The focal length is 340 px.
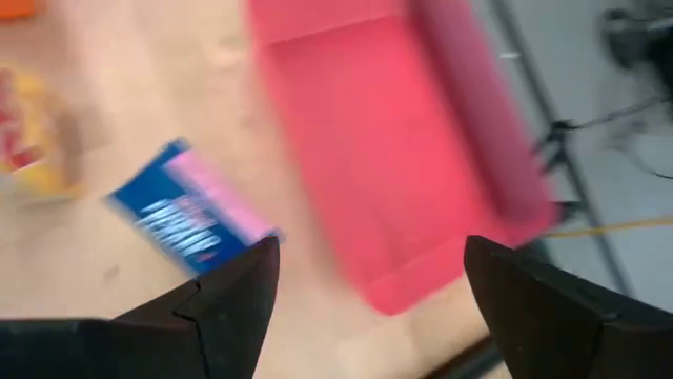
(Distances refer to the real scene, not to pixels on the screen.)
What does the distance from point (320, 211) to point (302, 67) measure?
0.132 meters

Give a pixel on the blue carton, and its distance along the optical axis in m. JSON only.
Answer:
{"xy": [189, 220], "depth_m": 0.256}

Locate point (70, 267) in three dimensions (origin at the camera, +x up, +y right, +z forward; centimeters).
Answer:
(-5.4, -19.1, 24.2)

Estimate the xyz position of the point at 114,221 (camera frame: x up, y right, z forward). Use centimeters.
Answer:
(-2.2, -16.8, 25.3)

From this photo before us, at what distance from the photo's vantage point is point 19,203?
0.239 m

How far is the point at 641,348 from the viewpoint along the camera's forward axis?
5.1 centimetres

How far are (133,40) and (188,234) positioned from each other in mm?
166

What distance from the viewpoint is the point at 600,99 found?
1611mm

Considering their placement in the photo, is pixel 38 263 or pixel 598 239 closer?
pixel 38 263

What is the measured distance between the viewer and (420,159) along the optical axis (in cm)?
33.0

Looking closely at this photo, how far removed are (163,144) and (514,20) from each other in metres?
1.741

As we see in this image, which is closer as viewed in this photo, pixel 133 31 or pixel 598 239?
pixel 133 31

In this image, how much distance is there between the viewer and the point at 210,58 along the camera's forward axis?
29.0 centimetres

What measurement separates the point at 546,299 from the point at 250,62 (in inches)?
11.49

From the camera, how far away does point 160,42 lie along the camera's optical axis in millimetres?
280

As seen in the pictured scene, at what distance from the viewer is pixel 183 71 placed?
282mm

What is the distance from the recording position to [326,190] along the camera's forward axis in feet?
0.989

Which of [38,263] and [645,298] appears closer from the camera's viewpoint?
[38,263]
